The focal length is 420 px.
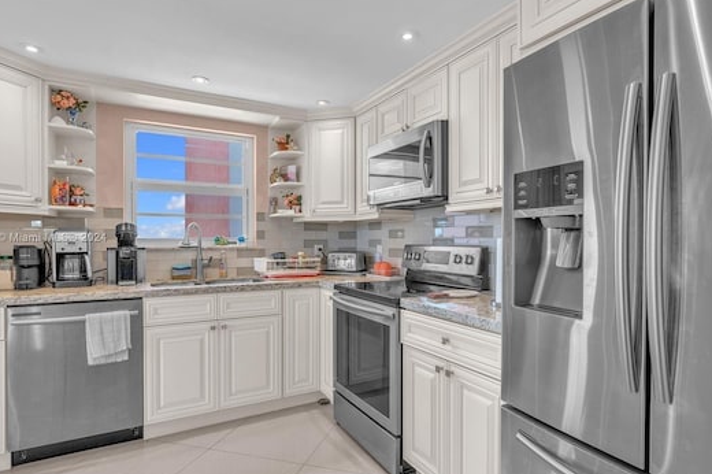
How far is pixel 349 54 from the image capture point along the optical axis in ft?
8.18

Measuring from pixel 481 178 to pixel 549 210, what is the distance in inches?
38.7

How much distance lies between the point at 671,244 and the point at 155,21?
2.36m

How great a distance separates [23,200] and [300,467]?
2.30 m

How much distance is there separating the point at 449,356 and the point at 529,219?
0.74 metres

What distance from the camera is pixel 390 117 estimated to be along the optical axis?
3.00 m

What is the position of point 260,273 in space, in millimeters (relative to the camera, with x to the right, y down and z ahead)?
(-778, 299, 3514)

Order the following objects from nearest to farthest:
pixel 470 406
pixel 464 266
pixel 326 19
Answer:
pixel 470 406, pixel 326 19, pixel 464 266

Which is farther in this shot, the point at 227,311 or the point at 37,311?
the point at 227,311

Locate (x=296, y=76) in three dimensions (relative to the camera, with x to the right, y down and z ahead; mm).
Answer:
(-389, -1063, 2817)

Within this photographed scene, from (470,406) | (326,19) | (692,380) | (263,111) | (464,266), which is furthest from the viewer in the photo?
(263,111)

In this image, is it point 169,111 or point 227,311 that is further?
point 169,111

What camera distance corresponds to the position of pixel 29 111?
2702mm

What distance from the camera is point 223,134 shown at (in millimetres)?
3670

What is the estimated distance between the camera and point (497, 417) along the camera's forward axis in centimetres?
156

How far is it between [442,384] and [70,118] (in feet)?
10.0

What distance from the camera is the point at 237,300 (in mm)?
2894

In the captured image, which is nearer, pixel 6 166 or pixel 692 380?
pixel 692 380

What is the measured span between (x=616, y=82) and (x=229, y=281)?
2865mm

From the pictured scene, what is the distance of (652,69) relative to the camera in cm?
96

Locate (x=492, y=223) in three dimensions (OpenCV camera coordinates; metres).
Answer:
(0.82, -0.08, 2.50)

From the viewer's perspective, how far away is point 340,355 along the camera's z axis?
2.75 metres

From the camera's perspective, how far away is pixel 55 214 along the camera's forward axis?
2.96m
